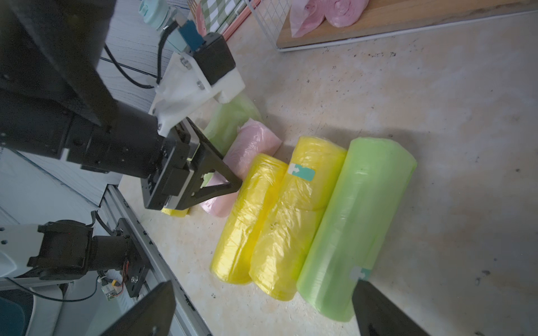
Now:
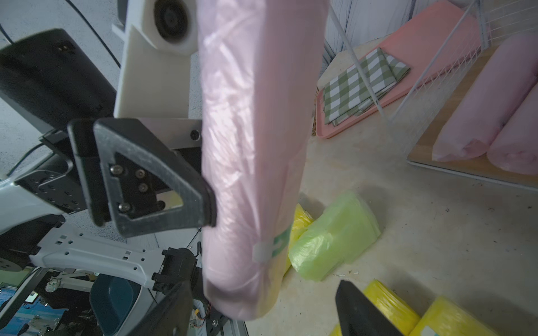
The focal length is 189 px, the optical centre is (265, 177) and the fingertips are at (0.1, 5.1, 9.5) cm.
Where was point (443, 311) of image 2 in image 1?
[303, 145]
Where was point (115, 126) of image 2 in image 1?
out of view
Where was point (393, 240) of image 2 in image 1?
[274, 124]
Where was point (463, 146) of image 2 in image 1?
[305, 4]
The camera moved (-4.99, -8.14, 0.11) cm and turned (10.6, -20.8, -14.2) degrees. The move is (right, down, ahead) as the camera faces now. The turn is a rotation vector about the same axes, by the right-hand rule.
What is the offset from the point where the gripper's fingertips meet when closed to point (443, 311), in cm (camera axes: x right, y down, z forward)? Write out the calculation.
Same point in image 1: (303, 145)
Lens distortion: small, but non-square pixels can throw off triangulation
Depth by eye ≈ 15.2 cm
Right of the camera ≈ 14.5 cm
Down from the camera ≈ 10.1 cm
From the fingertips = (right, down, depth) − fingertips = (14.5, 10.1, 15.2) − (0.1, 5.1, 9.5) = (14.4, 5.0, 5.7) cm
Would closing now pinch that exact spot? no
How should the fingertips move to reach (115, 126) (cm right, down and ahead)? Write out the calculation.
Same point in image 1: out of view, so can't triangulate
Depth by eye ≈ 9.4 cm
Right of the camera = (x − centre x) × depth / focal length = (115 − 265) × 9.4 / 189 = -7.5 cm
Down from the camera = (y − centre y) × depth / focal length = (126 − 177) × 9.4 / 189 = -2.5 cm
From the fingertips = (right, down, depth) − fingertips = (-7.5, -2.5, 9.4) − (0.1, 5.1, 9.5) = (-7.6, -7.6, -0.1) cm
Would closing now pinch that exact spot? no
